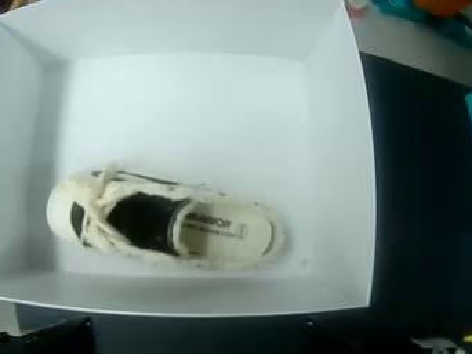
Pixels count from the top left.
Were the wrist camera rolled upside down about its lens axis, would the shoe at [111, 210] show up to the left or right of the insole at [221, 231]?
(A) right
(B) left
-> A
Which of the insole or the shoe would come nearer the other if slid rightward in the camera's view?
(A) the insole
(B) the shoe
-> B
